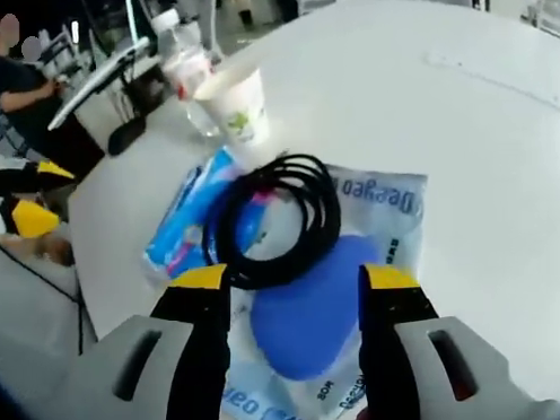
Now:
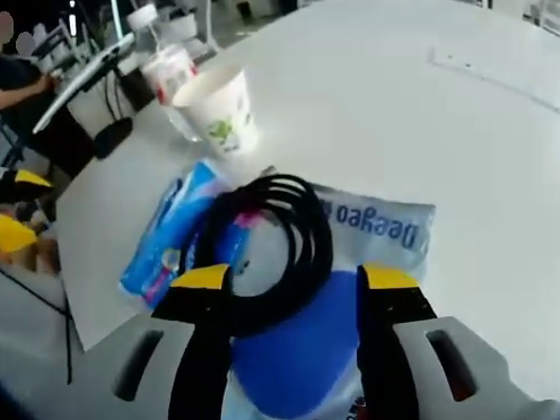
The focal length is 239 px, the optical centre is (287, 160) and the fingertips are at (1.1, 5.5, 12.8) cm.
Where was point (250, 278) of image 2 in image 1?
[267, 244]
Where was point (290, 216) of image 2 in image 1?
[303, 192]
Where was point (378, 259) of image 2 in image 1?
[379, 224]
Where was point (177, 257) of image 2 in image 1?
[200, 232]
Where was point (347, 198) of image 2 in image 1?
[351, 173]
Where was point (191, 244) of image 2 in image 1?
[212, 221]
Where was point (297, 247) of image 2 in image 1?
[309, 218]
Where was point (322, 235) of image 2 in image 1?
[331, 206]
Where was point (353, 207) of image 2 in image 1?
[357, 180]
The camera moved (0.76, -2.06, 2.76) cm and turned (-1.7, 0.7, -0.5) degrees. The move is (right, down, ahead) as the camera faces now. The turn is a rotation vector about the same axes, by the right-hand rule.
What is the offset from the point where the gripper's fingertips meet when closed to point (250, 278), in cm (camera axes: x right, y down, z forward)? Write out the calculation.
Match in image 1: (267, 244)
Lens distortion: too large to triangulate
Depth by eye ≈ 15.0 cm
Right of the camera ≈ -2.6 cm
Down from the camera ≈ 8.2 cm
From the fingertips = (right, down, depth) − fingertips = (-2.6, 8.2, 15.0) − (1.1, 5.5, 12.8) = (-3.7, 2.7, 2.2) cm
Between the fingers? no
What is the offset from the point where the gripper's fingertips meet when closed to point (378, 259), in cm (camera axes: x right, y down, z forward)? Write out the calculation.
Match in image 1: (379, 224)
Lens distortion: too large to triangulate
Depth by eye ≈ 13.3 cm
Right of the camera ≈ 5.7 cm
Down from the camera ≈ 6.2 cm
From the fingertips = (right, down, depth) − fingertips = (5.7, 6.2, 13.3) − (1.1, 5.5, 12.8) = (4.6, 0.7, 0.5) cm
Between the fingers? maybe
